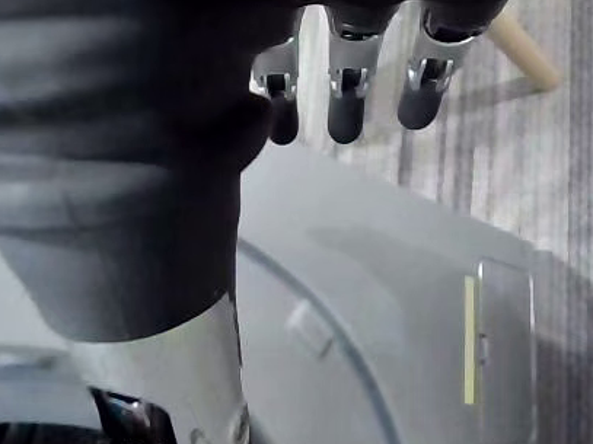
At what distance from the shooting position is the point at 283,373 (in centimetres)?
23.2

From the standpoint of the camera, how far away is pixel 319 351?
0.821ft

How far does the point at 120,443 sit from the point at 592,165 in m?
0.68

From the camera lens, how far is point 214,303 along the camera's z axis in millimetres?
78

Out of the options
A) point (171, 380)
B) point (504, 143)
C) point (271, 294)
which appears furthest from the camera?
point (504, 143)

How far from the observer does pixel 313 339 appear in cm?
24.9

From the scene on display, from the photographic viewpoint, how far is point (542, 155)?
63.2 centimetres

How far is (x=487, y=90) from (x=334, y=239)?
0.55 meters

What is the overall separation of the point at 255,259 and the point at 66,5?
0.19 meters

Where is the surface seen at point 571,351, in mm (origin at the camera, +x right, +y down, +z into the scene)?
(340, 160, 537)

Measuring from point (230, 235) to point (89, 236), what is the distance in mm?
23

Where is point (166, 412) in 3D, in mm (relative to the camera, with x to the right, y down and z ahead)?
(-24, 36, 81)

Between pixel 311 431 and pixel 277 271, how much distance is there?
0.09 metres

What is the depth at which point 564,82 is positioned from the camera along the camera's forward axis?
0.64 m

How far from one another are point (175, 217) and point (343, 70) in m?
0.11

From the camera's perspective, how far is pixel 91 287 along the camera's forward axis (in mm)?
63

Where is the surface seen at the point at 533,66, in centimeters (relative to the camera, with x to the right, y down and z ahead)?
(34.4, -22.6, 64.2)

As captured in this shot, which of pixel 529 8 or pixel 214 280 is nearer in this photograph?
pixel 214 280

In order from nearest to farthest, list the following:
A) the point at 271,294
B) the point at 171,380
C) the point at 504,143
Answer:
the point at 171,380, the point at 271,294, the point at 504,143

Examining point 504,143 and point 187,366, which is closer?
point 187,366

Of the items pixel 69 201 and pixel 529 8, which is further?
pixel 529 8

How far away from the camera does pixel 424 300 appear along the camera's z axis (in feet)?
1.17

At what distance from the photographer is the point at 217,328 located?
0.265 feet
